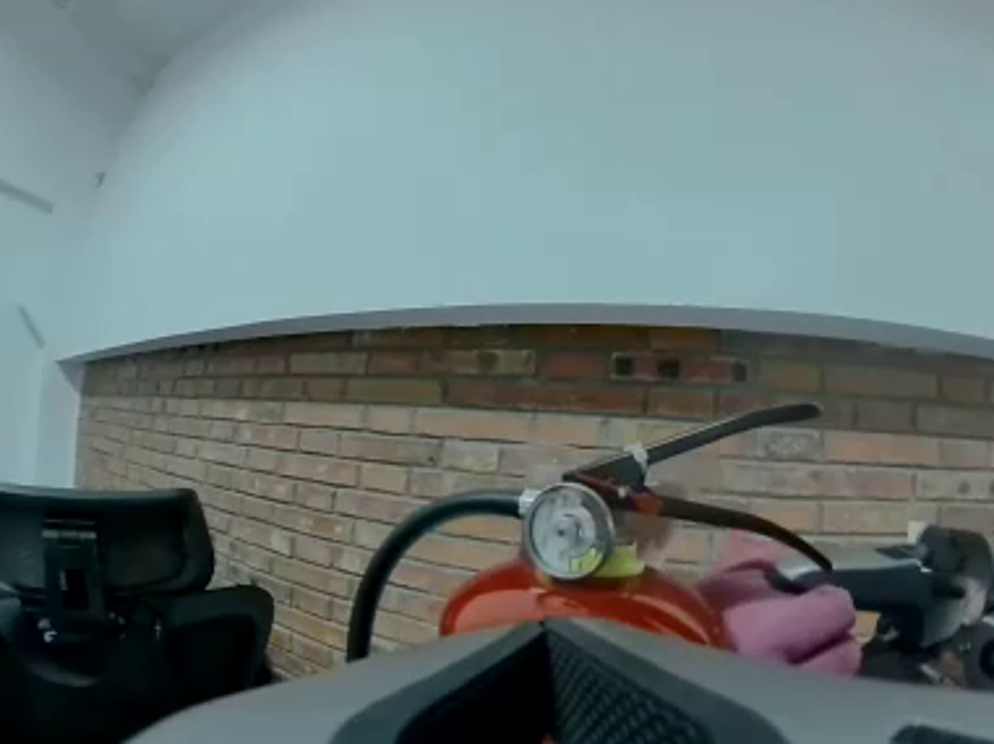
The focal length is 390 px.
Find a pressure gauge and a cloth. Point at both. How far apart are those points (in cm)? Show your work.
Pressure gauge: at (570, 523), depth: about 14.7 cm
Cloth: at (807, 630), depth: about 14.7 cm
Difference across the image: about 12.4 cm
Depth difference = 14.7 - 14.7 = 0.0 cm
Total distance = sqrt(difference across the image^2 + depth difference^2) = sqrt(12.4^2 + 0.0^2) = 12.4 cm
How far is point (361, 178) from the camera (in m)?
0.646
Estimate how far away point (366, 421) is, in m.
0.761
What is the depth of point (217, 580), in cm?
83.1
